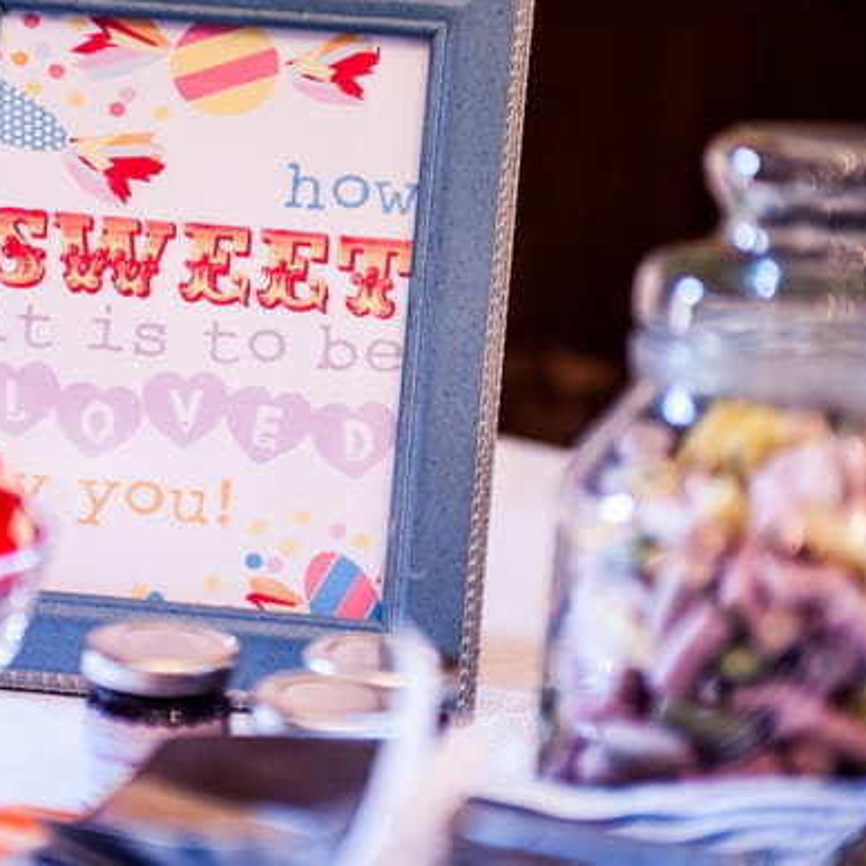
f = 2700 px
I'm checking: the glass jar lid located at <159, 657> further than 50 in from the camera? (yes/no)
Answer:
no
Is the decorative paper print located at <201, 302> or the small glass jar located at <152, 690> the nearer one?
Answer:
The small glass jar, I think.
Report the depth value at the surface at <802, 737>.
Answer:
Around 26.2 in.
